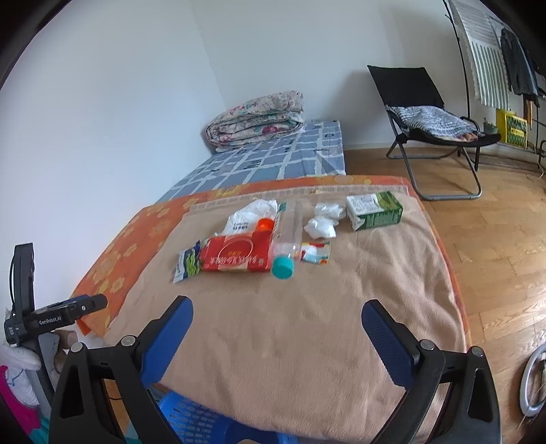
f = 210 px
Tell me the distance from the viewpoint to the spot at pixel (117,144).
[a] 120.7 centimetres
[b] 78.5 centimetres
b
Verify: the white plastic bag at (249,215) has smaller depth from the camera than the red packet at (235,256).
[a] No
[b] Yes
a
How much distance separates the camera from the spot at pixel (255,249)?
[a] 37.9 centimetres
[b] 69.1 centimetres
a
Which one's nearer, the green carton at (374,210) or the blue-green sachet at (186,261)?
[a] the green carton
[b] the blue-green sachet
a
Please tell me the depth of the black folding chair at (408,87) as seen from the camera.
[a] 101.4 centimetres
[b] 182.3 centimetres
a
The teal cap at (283,267) or the small colourful wrapper at (316,253): which one is nearer the camera?
[a] the small colourful wrapper
[b] the teal cap
b
Let me know the depth of the spot at pixel (235,152).
[a] 137.6 centimetres
[b] 85.9 centimetres
a
